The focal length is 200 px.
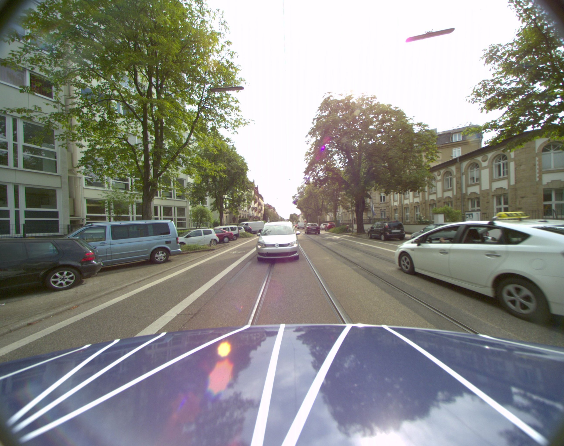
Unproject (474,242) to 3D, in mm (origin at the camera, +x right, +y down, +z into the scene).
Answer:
(3631, 326, 3766)

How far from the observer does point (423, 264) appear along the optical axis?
4.92 meters

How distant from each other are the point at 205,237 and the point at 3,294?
1038 centimetres

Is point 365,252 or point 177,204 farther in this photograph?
point 177,204

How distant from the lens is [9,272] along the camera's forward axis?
4.74 metres

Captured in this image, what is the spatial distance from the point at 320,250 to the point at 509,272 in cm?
873

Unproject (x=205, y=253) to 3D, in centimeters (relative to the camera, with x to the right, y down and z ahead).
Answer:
(-484, 173, 1228)

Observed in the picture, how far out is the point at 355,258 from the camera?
9054 millimetres

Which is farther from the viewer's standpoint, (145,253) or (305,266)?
(145,253)

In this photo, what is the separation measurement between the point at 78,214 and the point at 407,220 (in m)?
39.4

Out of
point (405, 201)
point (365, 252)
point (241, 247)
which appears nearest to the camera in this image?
point (365, 252)

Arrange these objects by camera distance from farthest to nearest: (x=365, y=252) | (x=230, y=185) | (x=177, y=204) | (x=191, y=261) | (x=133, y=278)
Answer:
(x=177, y=204) > (x=230, y=185) > (x=365, y=252) > (x=191, y=261) > (x=133, y=278)

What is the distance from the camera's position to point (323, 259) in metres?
9.12

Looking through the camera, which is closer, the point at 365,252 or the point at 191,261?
the point at 191,261

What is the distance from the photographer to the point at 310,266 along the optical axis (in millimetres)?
7688

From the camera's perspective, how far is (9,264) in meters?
4.97

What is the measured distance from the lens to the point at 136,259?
321 inches

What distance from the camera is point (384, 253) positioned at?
33.4 ft

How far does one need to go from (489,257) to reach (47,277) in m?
10.3

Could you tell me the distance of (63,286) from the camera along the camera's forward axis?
210 inches

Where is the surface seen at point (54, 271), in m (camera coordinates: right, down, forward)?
(-6.02, 1.23, 5.22)

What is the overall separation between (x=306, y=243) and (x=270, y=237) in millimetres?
8012

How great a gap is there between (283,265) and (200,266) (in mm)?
3756
